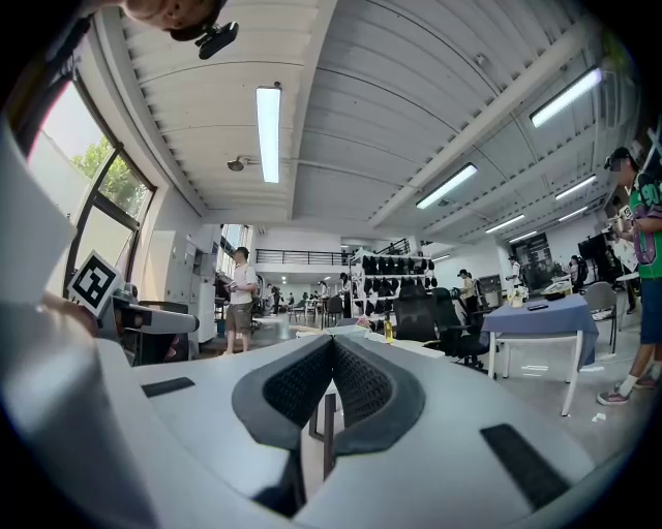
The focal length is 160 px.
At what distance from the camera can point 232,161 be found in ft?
4.720

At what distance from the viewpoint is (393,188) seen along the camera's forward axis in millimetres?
2622

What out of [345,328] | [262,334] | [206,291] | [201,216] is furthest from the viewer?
[262,334]

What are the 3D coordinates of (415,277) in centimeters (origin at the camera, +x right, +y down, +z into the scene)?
(183.0, 38.9, 319.3)

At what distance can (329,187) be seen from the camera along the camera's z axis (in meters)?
2.618

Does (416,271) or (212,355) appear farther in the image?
(416,271)

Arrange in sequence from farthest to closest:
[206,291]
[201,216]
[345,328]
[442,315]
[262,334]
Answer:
[262,334] → [201,216] → [206,291] → [442,315] → [345,328]

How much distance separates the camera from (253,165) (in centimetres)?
198.7

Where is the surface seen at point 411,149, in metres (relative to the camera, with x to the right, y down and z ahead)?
(1.091, -1.527, 1.760)

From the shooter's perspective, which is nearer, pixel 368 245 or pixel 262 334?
pixel 262 334

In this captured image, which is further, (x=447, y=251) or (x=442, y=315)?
(x=447, y=251)

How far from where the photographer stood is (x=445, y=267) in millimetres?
4728

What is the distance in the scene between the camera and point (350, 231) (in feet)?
12.088

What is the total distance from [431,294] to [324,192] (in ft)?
7.863

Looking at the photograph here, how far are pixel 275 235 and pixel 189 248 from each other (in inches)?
140.70

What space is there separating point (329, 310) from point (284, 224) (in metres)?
2.367

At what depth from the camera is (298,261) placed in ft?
17.857

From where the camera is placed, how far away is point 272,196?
2.802 meters

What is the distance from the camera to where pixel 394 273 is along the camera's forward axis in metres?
3.144

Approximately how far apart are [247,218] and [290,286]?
3.313 metres

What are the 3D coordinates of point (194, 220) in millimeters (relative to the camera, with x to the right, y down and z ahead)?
(-2877, -824, 2620)

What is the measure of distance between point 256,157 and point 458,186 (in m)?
3.544

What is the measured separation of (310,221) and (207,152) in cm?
234.9
